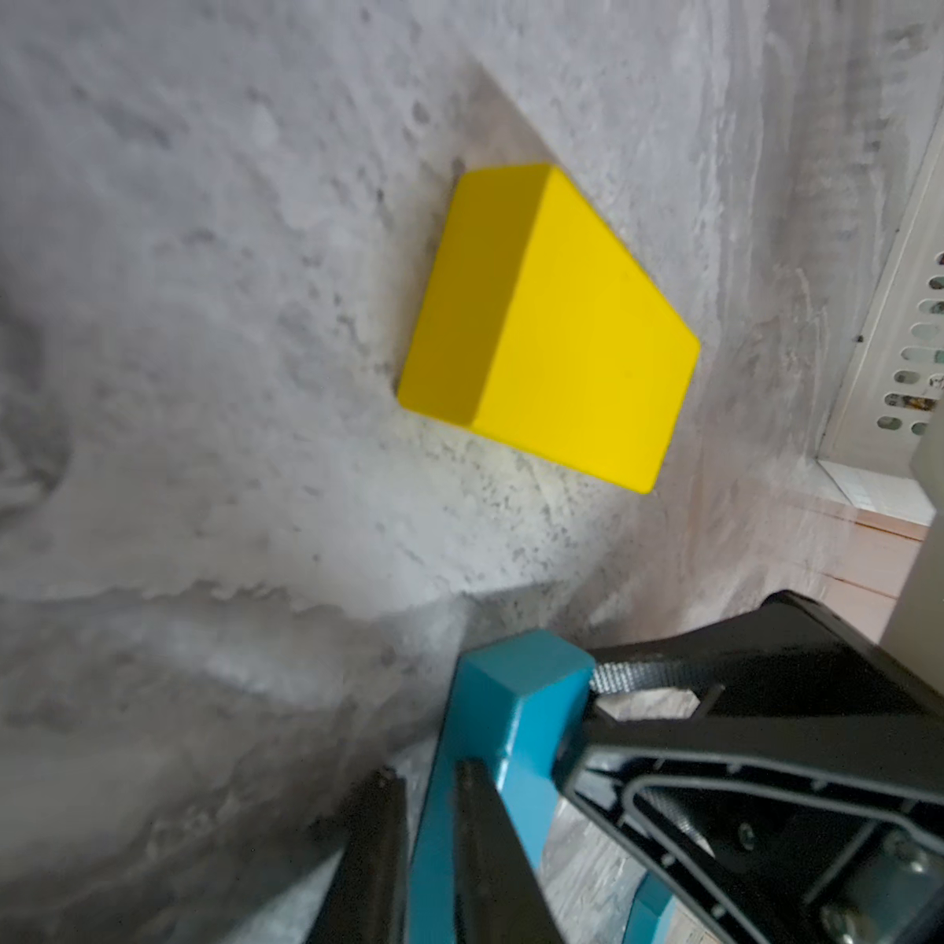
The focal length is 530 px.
camera-to-light blue block at (519, 690) distance (mm) = 93
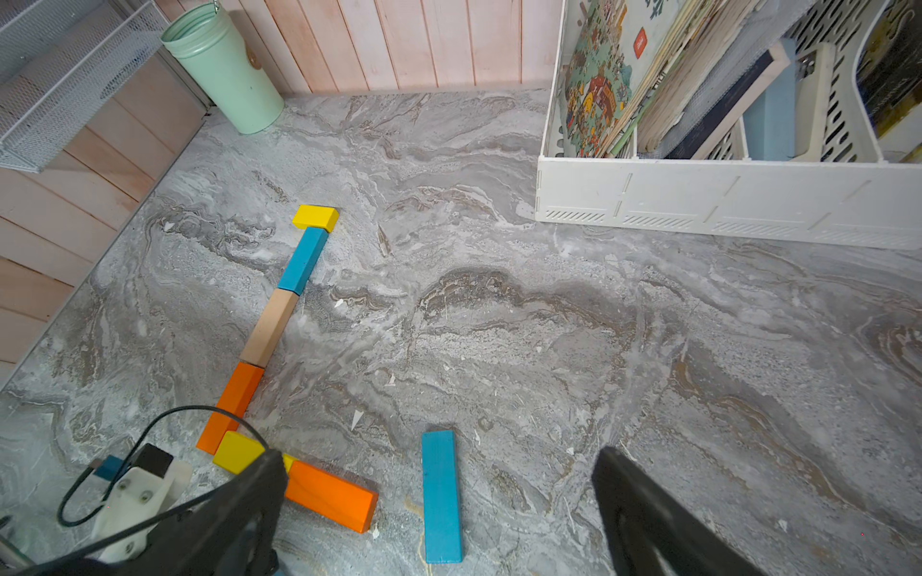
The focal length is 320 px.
camera-to-yellow block at (315, 217) distance (mm) = 461
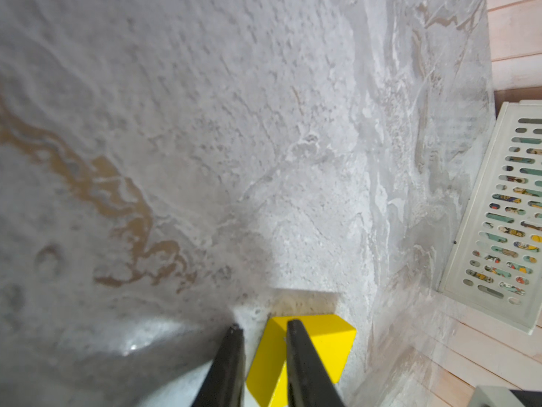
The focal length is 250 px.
camera-to-yellow block at (331, 334) distance (mm) = 117
